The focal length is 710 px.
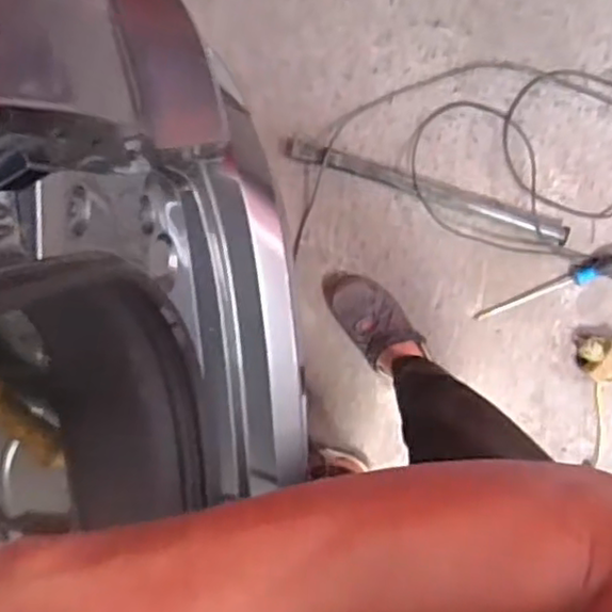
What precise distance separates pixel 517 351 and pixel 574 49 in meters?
0.555

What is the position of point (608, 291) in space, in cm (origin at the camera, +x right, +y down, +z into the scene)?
(55.7, -2.9, 128.3)

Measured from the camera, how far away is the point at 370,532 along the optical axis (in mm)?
270

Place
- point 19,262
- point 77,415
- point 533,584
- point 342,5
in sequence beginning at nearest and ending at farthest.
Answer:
point 533,584 → point 19,262 → point 77,415 → point 342,5

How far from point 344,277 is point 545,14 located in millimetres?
603

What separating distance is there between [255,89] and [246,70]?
3.6 centimetres

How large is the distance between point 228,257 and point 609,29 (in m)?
0.941

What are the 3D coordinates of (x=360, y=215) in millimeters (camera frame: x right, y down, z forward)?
(101, -166, 1272)

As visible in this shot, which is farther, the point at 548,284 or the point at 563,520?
the point at 548,284

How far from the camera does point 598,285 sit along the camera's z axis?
1.262m

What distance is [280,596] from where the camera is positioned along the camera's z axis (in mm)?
263

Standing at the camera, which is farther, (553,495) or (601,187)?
(601,187)

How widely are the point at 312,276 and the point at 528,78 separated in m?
0.526

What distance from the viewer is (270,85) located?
126.1cm

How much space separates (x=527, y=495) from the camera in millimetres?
282

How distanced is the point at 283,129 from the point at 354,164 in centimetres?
14.7

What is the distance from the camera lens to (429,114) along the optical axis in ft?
4.055

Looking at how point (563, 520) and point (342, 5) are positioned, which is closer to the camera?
point (563, 520)

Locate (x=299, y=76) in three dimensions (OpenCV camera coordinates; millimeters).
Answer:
(-12, -417, 1252)

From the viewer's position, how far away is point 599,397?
129.9 cm

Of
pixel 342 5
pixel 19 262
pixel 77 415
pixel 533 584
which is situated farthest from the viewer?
pixel 342 5

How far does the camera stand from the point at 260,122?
4.158 feet

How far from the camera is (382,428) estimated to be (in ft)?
4.256
